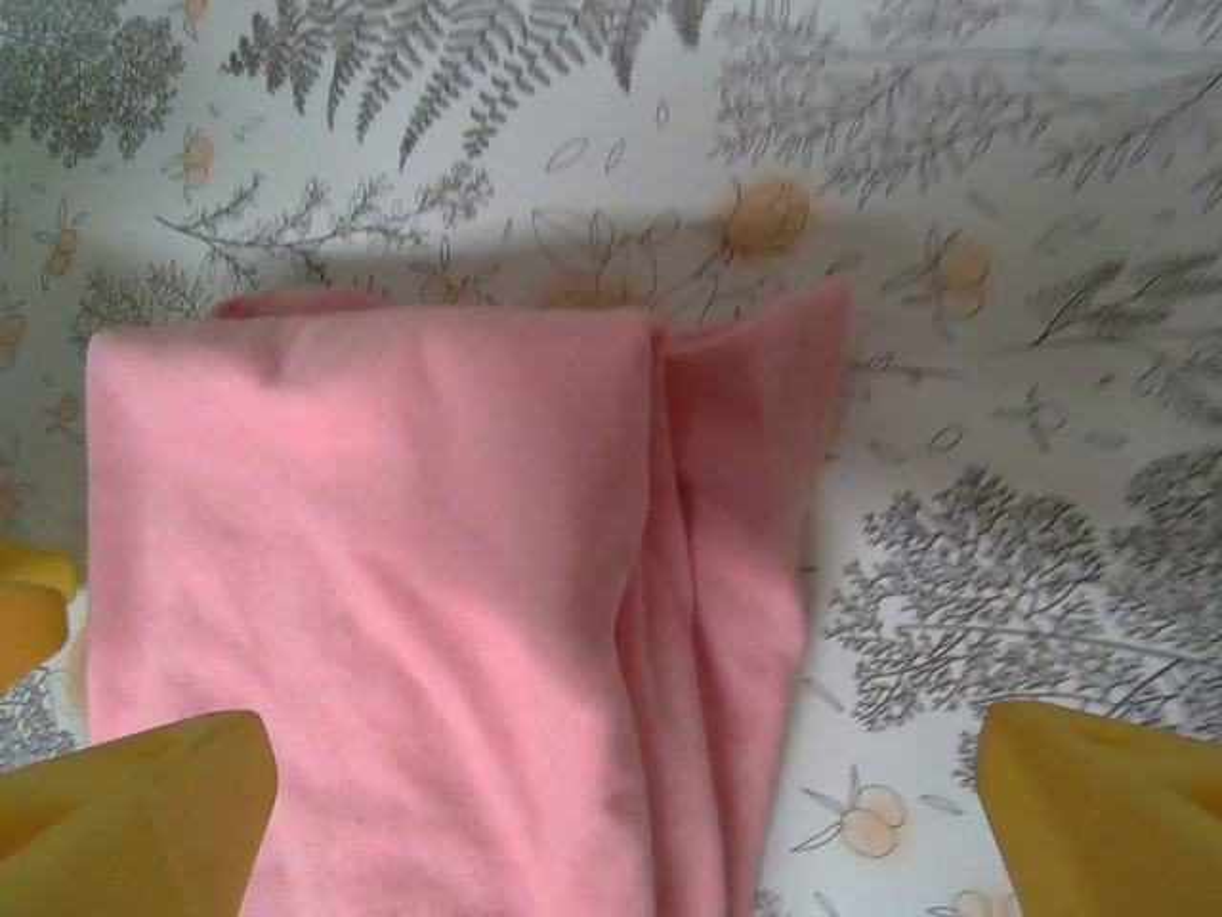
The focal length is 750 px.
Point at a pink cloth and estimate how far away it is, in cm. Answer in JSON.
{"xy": [482, 549], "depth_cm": 13.7}
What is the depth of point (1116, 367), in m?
0.15
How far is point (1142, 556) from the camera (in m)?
0.14
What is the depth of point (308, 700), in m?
0.15
